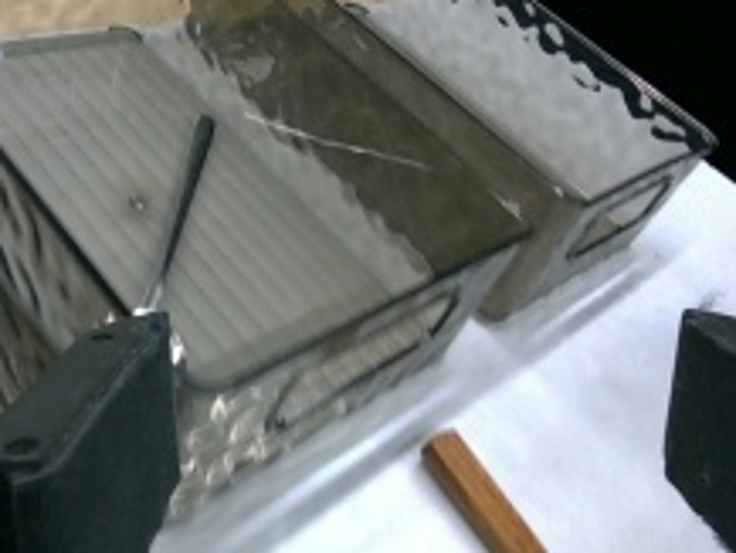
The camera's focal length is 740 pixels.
**What's the z-distance of the surface at (537, 25) from the camera? Roughly is fine.**
44 centimetres

**How much distance separates the camera from the surface at (578, 497)? Roughly is fine.**
29 centimetres

**What's the distance to the surface at (269, 178) from the camera position? Roughly is fine.**
36 centimetres

**Tell me whether the surface at (374, 69) is closer to the camera than the surface at (656, 551).**
no

**Camera distance of the surface at (86, 218)? Roughly is fine.**
30 centimetres

**What is the depth value of the surface at (286, 269)? Roughly is fine.**
32 centimetres

**How far does the surface at (286, 269) sit from the surface at (269, 178)? Roughly is fine.**
6 centimetres

